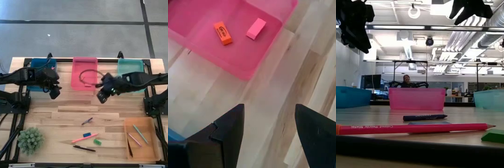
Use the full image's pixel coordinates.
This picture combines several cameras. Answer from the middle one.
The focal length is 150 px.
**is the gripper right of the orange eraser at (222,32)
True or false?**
true

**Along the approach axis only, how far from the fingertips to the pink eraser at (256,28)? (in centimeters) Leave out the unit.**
25.1

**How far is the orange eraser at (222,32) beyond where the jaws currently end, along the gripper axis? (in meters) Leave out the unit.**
0.235

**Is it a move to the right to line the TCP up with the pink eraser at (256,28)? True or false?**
false

